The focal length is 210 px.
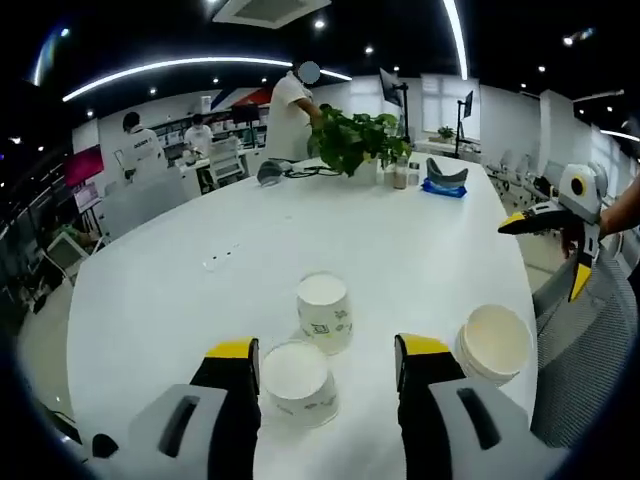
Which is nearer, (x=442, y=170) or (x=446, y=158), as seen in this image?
(x=442, y=170)

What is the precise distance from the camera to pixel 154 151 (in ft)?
4.850

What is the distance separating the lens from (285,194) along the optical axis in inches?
29.62

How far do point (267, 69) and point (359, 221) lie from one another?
227.32 inches

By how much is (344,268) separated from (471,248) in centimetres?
29.2

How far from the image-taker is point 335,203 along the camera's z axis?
2.094ft

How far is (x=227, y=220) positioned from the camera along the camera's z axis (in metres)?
0.593

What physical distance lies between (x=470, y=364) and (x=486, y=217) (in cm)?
58.4

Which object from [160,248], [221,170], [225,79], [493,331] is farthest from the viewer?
[225,79]

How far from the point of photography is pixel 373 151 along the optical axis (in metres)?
0.698

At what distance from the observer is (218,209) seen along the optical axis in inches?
27.18

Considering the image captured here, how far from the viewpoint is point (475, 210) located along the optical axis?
0.558 meters

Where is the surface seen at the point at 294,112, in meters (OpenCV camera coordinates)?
(-0.211, -0.886, 1.284)

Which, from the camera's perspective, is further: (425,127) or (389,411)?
(425,127)

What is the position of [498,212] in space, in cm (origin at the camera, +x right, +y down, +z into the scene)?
(59.7, -9.1, 54.0)

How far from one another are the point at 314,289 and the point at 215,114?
5740 mm

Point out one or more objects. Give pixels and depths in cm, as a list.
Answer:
- cup [298,383]: 12.4 cm
- white table [420,260]: 37.0 cm

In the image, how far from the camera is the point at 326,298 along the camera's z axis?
0.199 metres
